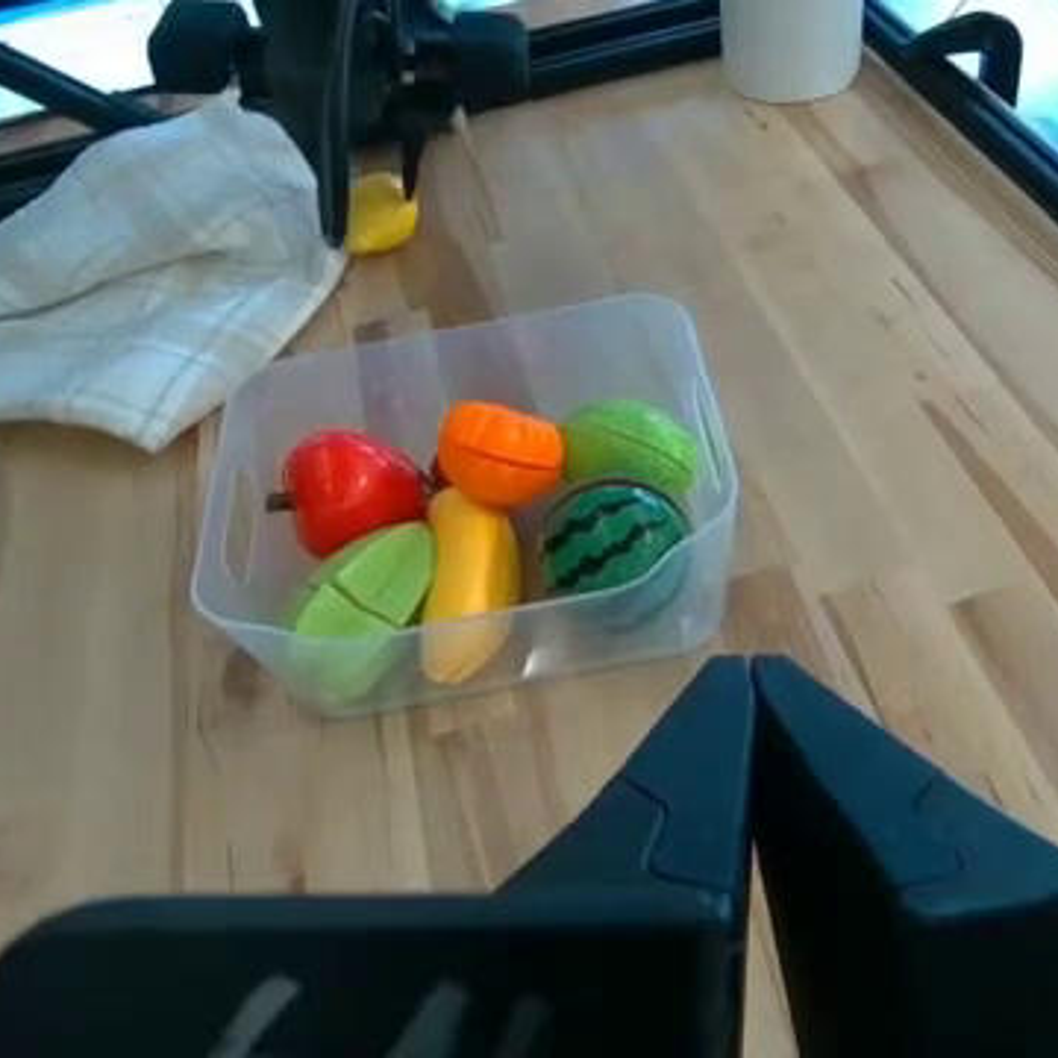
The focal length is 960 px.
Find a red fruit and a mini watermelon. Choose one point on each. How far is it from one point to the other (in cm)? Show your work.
Red fruit: pixel (351, 495), depth ≈ 39.2 cm
Mini watermelon: pixel (612, 530), depth ≈ 37.2 cm
Difference in the image plane ≈ 10.9 cm
Depth difference = 39.2 - 37.2 = 2.0 cm
Total distance = sqrt(difference in the image plane^2 + depth difference^2) = sqrt(10.9^2 + 2.0^2) = 11.1 cm
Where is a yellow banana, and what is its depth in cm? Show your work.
Location: (477, 542)
Edge pixels: (469, 678), (474, 502)
Size in pixels = sqrt((474 - 469)^2 + (678 - 502)^2) = 176 px
Physical size ≈ 7.1 cm
Depth = focal length * physical size / size in pixels = 960 * 7.1 / 176 = 38.7 cm
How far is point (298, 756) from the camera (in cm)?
37.6
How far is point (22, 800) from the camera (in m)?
0.37
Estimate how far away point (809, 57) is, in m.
0.65
